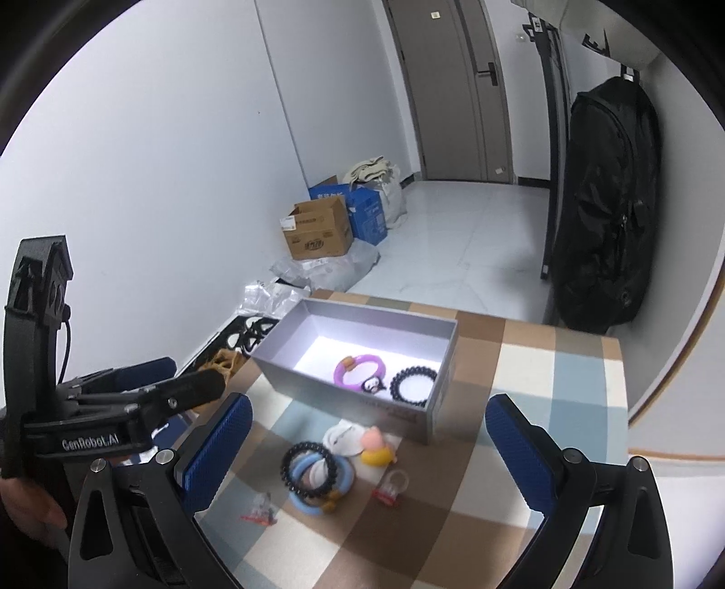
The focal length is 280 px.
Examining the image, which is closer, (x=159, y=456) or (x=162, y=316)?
(x=159, y=456)

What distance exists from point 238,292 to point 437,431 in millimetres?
1080

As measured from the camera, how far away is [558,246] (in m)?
0.461

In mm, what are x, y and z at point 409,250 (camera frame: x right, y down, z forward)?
(199, -323, 1373)

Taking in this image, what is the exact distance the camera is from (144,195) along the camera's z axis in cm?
64.5

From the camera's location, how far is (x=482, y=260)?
1.178 m

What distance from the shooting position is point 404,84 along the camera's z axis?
1769mm

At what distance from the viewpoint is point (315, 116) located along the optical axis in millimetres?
1215

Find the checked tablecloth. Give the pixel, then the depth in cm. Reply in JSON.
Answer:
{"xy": [544, 363], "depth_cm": 25.1}

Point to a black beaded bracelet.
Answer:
(413, 384)

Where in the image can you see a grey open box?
(442,363)

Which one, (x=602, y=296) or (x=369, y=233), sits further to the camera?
(x=369, y=233)

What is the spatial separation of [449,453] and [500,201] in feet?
6.359

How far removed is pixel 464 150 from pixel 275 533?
258.8 cm

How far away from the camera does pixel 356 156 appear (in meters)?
1.611

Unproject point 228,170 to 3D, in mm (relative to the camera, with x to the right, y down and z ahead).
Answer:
(-568, -578, 905)

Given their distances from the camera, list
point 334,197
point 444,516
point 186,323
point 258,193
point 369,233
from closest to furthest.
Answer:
point 444,516, point 186,323, point 258,193, point 334,197, point 369,233

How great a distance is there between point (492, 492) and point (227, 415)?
19.9 cm

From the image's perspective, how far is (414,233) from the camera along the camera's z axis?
59.46 inches

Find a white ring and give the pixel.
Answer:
(342, 437)

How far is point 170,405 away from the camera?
0.108 metres

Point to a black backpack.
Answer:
[607,204]

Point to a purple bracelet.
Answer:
(358, 369)
